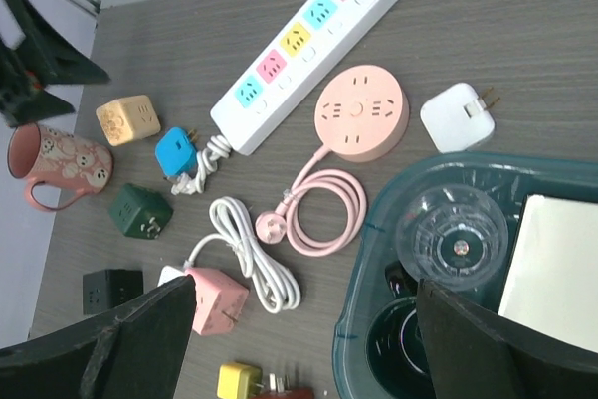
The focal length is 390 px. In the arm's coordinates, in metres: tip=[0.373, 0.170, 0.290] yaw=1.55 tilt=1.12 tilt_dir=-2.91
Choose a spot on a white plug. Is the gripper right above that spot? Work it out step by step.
White plug: pixel (458, 119)
Spot straight below the gripper: (433, 300)
Offset right in the image: about 0.036 m
Offset up in the image: about 0.174 m
Image right, in the arm's axes = (cos(yaw), sin(yaw)) = (cos(1.55), sin(1.55)) = (0.021, 1.000)
Image up, in the arm's axes = (-sin(yaw), cos(yaw)) = (-1.000, 0.021)
Move = offset right * image right + offset up * image up = 0.036 * (0.021, 1.000) + 0.174 * (-1.000, 0.021) = (-0.173, 0.040) m
New position = tip + move = (0.373, 0.170) + (-0.173, 0.040) = (0.200, 0.210) m
Distance to move = sqrt((-0.173)^2 + 0.040^2) = 0.178 m
Lined up (within 0.02 m)? 0.178 >= 0.02, so no
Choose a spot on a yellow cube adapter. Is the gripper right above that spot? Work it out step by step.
Yellow cube adapter: pixel (239, 380)
Spot straight below the gripper: (433, 300)
Offset right in the image: about -0.217 m
Offset up in the image: about -0.091 m
Image right, in the arm's axes = (cos(yaw), sin(yaw)) = (cos(1.55), sin(1.55)) = (0.021, 1.000)
Image up, in the arm's axes = (-sin(yaw), cos(yaw)) = (-1.000, 0.021)
Move = offset right * image right + offset up * image up = -0.217 * (0.021, 1.000) + (-0.091) * (-1.000, 0.021) = (0.086, -0.219) m
New position = tip + move = (0.373, 0.170) + (0.086, -0.219) = (0.459, -0.049) m
Distance to move = sqrt(0.086^2 + (-0.219)^2) = 0.235 m
Lined up (within 0.02 m)? 0.235 >= 0.02, so no
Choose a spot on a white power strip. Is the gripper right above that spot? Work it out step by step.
White power strip: pixel (324, 30)
Spot straight below the gripper: (433, 300)
Offset right in the image: about -0.097 m
Offset up in the image: about 0.307 m
Image right, in the arm's axes = (cos(yaw), sin(yaw)) = (cos(1.55), sin(1.55)) = (0.021, 1.000)
Image up, in the arm's axes = (-sin(yaw), cos(yaw)) = (-1.000, 0.021)
Move = offset right * image right + offset up * image up = -0.097 * (0.021, 1.000) + 0.307 * (-1.000, 0.021) = (-0.309, -0.091) m
New position = tip + move = (0.373, 0.170) + (-0.309, -0.091) = (0.064, 0.079) m
Distance to move = sqrt((-0.309)^2 + (-0.091)^2) = 0.322 m
Lined up (within 0.02 m)? 0.322 >= 0.02, so no
